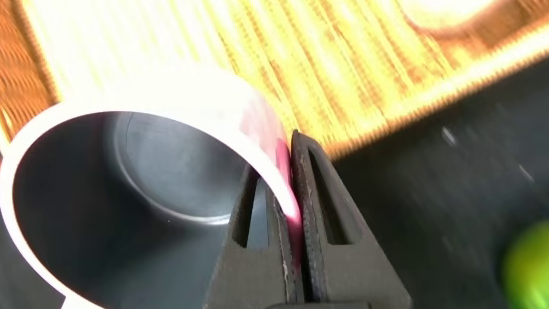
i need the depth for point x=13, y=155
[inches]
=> About 2.8 in.
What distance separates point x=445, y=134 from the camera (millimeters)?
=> About 250 mm.
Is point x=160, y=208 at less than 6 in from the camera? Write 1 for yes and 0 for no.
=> 1
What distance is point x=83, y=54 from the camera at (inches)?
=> About 11.3 in.
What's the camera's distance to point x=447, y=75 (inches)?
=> About 9.7 in.
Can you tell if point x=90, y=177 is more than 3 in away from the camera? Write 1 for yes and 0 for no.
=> 1
